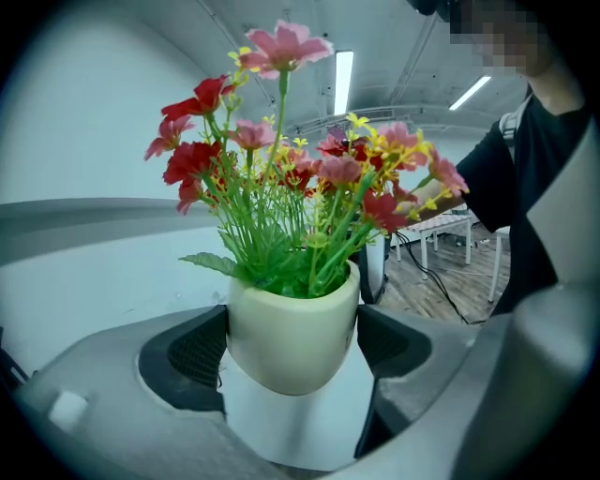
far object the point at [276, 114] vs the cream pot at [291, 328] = the point at [276, 114]
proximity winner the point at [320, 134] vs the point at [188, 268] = the point at [188, 268]
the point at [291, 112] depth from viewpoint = 222 cm
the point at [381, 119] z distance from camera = 217 cm
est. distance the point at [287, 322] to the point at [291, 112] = 328 cm
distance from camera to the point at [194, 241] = 90 cm
